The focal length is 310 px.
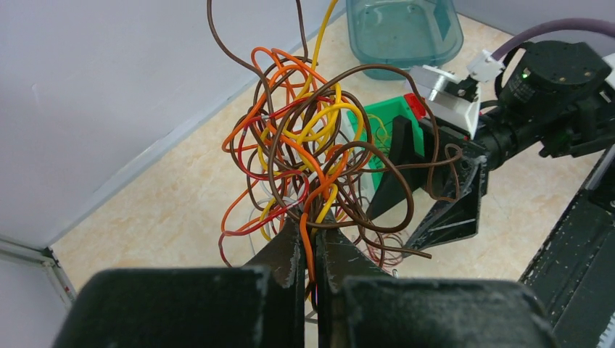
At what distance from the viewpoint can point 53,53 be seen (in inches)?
19.41

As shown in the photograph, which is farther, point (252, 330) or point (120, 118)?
point (120, 118)

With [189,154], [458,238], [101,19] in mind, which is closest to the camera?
[458,238]

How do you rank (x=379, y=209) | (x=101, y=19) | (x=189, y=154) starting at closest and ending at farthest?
(x=379, y=209), (x=101, y=19), (x=189, y=154)

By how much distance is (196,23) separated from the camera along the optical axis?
25.10 inches

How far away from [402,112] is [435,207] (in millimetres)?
369

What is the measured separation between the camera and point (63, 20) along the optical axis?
1.572ft

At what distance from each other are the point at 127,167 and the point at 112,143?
0.240 feet

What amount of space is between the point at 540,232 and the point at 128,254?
774 millimetres

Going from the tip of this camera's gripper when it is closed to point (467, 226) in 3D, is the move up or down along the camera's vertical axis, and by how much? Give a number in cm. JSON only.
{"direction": "down", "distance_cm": 3.3}

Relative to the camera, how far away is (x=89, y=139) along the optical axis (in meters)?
0.615

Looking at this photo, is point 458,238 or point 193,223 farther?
point 193,223

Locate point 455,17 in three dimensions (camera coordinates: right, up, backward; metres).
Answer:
(0.330, 0.362, -0.719)

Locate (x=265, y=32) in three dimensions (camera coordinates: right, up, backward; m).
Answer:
(-0.118, 0.353, -0.776)

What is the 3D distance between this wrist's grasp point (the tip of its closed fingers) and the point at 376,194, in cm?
22.8

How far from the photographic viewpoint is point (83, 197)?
2.211ft

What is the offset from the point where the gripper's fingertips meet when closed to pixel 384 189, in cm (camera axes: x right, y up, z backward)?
(8.2, 0.1, -21.1)

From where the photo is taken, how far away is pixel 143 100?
0.652 m

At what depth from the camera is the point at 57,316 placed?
1.893 ft

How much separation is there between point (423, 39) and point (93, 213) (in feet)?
2.915

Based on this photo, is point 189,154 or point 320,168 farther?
point 189,154

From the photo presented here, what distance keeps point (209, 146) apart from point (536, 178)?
0.682 m

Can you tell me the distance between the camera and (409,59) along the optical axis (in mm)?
669

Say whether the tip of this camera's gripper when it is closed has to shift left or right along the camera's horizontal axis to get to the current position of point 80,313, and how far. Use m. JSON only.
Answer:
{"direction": "left", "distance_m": 0.023}

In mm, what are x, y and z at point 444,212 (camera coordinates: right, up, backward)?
(122, -35, -290)

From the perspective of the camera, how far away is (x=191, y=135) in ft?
2.440

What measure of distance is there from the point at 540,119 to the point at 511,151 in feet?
0.135
